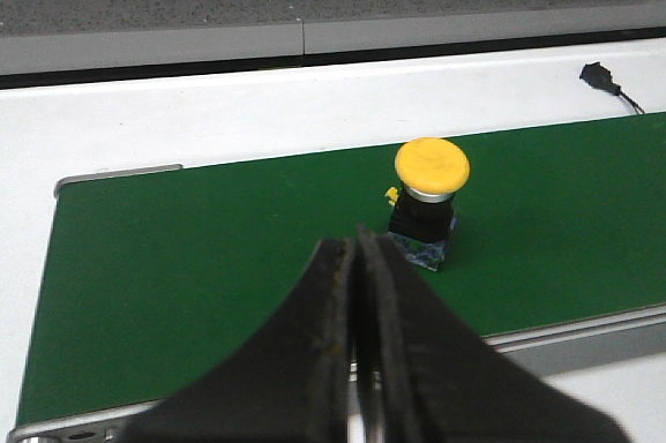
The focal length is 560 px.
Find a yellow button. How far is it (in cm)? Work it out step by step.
Pixel: (432, 164)
Edge pixels: (395, 166), (469, 166)
Size in pixels = 469 - 395 = 74 px
Actual size ≈ 3.7 cm
Depth = focal length × actual size / size in pixels = 560 × 3.7 / 74 = 28.0 cm
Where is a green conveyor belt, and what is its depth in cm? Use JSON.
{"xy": [590, 218], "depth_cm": 36.1}
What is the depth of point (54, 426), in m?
0.26
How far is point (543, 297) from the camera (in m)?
0.32
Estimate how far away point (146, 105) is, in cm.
51.7
